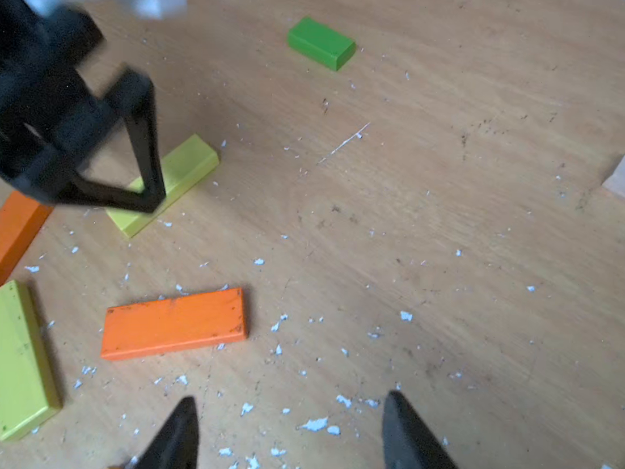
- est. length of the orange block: 0.09 m
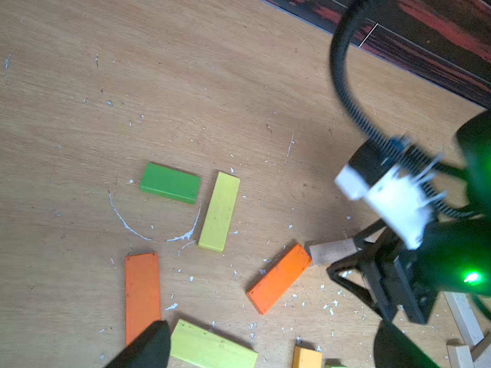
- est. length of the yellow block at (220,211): 0.09 m
